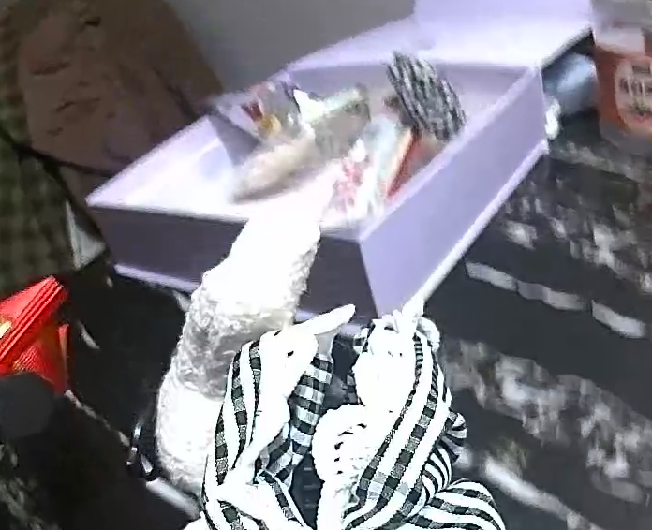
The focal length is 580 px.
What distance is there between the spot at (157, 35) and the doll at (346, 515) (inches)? 38.7 inches
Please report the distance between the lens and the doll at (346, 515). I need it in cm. 9.1 centimetres
